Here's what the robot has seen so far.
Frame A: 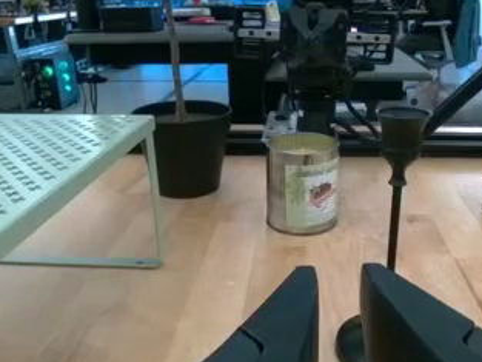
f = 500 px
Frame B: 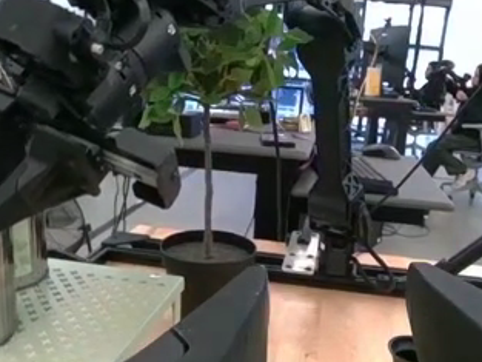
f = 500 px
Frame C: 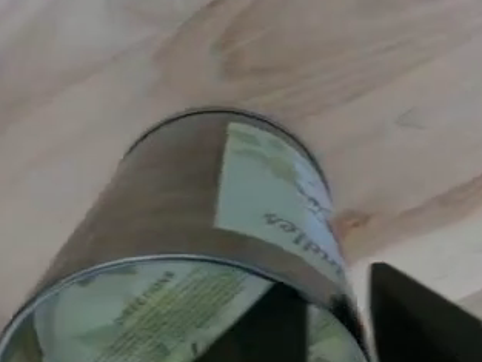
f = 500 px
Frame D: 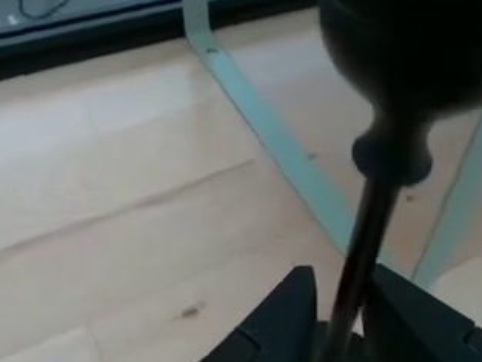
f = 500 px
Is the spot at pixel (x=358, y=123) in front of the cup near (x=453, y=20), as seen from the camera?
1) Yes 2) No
2) No
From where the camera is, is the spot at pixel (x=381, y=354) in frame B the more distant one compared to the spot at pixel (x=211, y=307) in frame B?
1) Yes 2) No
1) Yes
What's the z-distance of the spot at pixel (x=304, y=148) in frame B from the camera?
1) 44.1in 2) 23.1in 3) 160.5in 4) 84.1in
1) 44.1in
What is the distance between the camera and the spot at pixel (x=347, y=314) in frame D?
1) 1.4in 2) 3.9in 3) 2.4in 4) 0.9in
2) 3.9in
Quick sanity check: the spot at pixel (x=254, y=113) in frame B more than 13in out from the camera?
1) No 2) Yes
2) Yes
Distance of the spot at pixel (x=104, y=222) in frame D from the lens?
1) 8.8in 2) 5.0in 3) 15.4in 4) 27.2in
1) 8.8in
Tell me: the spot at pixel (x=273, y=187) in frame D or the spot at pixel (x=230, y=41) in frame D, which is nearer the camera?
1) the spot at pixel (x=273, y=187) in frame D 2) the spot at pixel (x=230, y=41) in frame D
1) the spot at pixel (x=273, y=187) in frame D
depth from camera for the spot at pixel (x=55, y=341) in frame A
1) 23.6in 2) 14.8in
2) 14.8in
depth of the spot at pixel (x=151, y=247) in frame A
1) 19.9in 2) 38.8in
1) 19.9in
